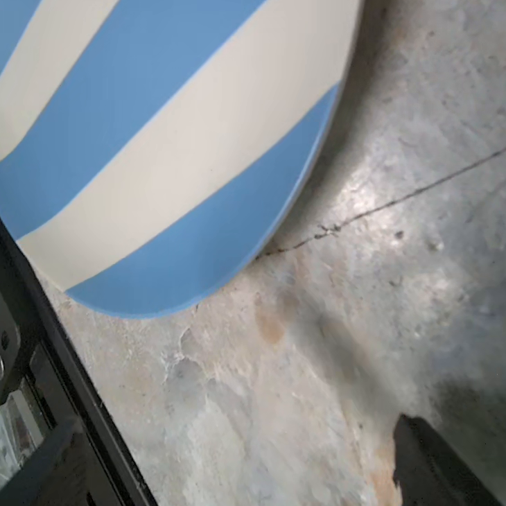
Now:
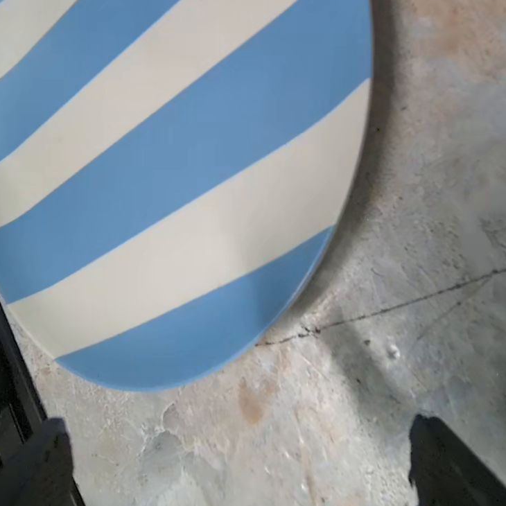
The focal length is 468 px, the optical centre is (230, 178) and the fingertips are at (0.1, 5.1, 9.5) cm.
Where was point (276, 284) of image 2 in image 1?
[277, 178]
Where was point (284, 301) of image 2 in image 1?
[285, 199]
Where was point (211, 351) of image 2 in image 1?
[216, 266]
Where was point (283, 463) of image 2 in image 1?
[312, 386]
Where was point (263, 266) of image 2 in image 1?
[259, 158]
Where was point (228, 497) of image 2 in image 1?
[256, 425]
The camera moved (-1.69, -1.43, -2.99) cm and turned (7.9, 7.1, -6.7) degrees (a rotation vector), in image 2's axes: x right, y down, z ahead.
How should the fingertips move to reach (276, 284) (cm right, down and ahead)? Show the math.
In image 1: (277, 178)
Lens distortion: small
With the camera's turn undone = (277, 178) rotated by (-7.9, -7.1, 6.7) degrees = (215, 245)
Shift in x = 215 - 276 = -61 px
Pixels from centre = 215 - 230 = -15 px
Depth = (focal length · move right - pixels from centre · move ahead) / shift = (468 · (-1.69) - (-15) · (-2.99)) / (-61) = (-790.92 - 44.85) / (-61) = -835.77 / (-61) = 13.7 cm
Right of the camera ≈ 1.3 cm
Down from the camera ≈ 2.9 cm
From the fingertips = (right, down, depth) - fingertips = (1.3, 2.9, 13.7) - (0.1, 5.1, 9.5) = (1.2, -2.2, 4.2) cm
Between the fingers? no
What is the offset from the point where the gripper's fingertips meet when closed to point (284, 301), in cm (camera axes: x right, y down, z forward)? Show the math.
In image 1: (285, 199)
Lens distortion: small
With the camera's turn undone = (285, 199) rotated by (-7.9, -7.1, 6.7) degrees = (221, 267)
Shift in x = 221 - 284 = -63 px
Pixels from centre = 221 - 230 = -9 px
Depth = (focal length · move right - pixels from centre · move ahead) / shift = (468 · (-1.69) - (-9) · (-2.99)) / (-63) = (-790.92 - 26.91) / (-63) = -817.83 / (-63) = 13.0 cm
Right of the camera ≈ 1.5 cm
Down from the camera ≈ 3.2 cm
From the fingertips = (right, down, depth) - fingertips = (1.5, 3.2, 13.0) - (0.1, 5.1, 9.5) = (1.4, -1.9, 3.5) cm
Between the fingers? no
